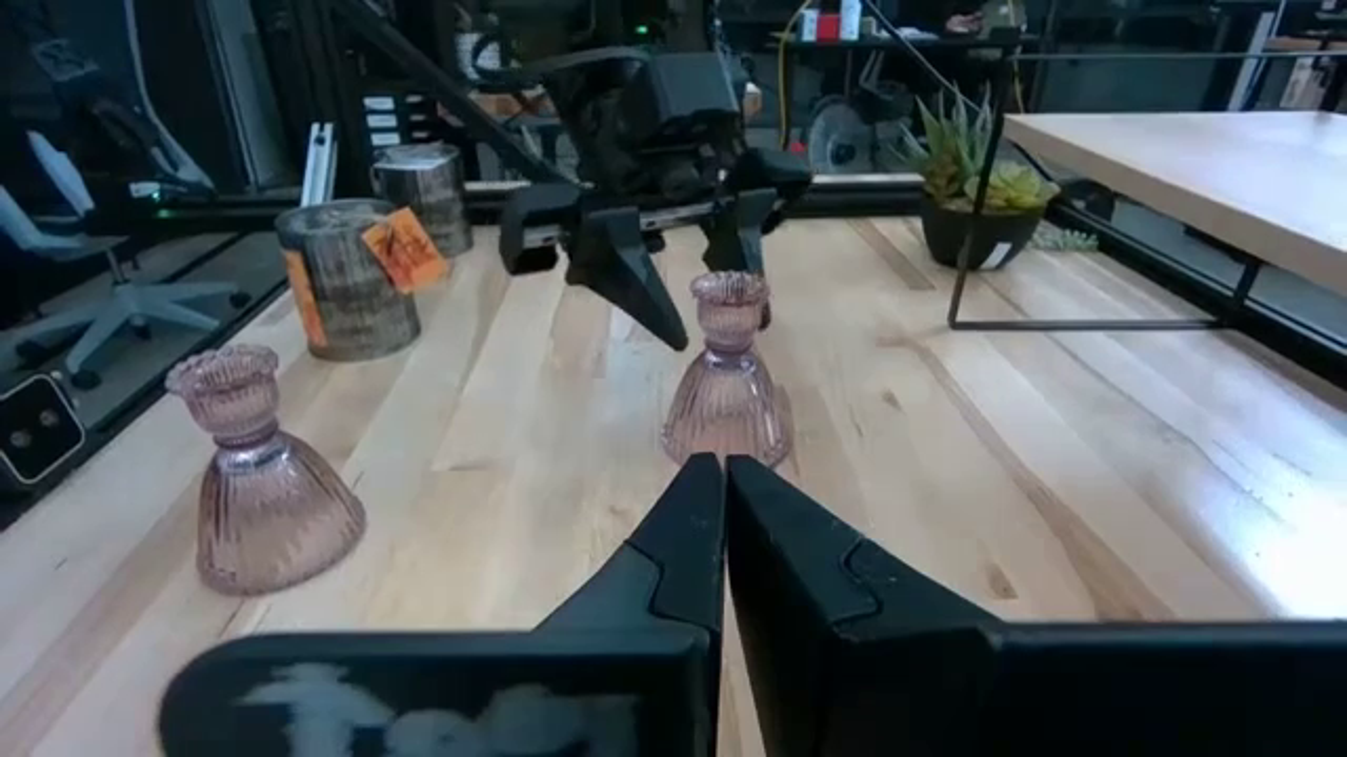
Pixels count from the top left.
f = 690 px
Could a parallel gripper set to 6cm close around the orange tag seen at (400, 242)? Format: JSON
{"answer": true}

